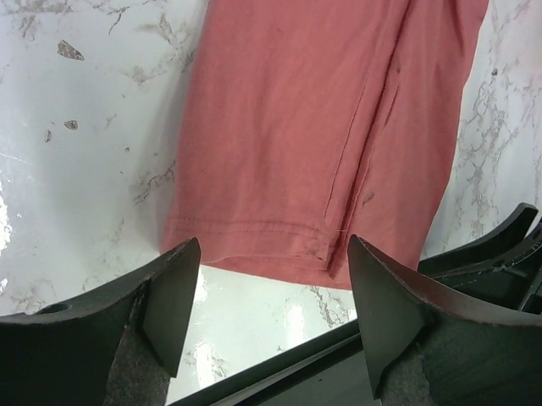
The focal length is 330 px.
Input: Could you estimate how far the hem at pixel (279, 241) is from the camera, in cm?
Output: 23.3
Input: Taking 52 centimeters as the threshold, is the spot at (431, 84) beyond it from the camera? Answer yes or no.
Output: No.
Input: the camera and the spot at (38, 117) more than 32 centimeters apart? Answer yes or no.
Output: No.
Input: distance from the hem at pixel (279, 241) to the spot at (425, 80), in cm?
Output: 18.9
Input: Need depth of the spot at (279, 367) from the camera. In cm, please.
Output: 27.2
Input: How far is the spot at (294, 273) from me, looking through this camera, in cm?
Output: 25.5
Input: When you look at this photo, can you tell me which of the two, the spot at (19, 261) or the spot at (385, 276), is positioned farther away from the camera that took it?
Output: spot at (19, 261)
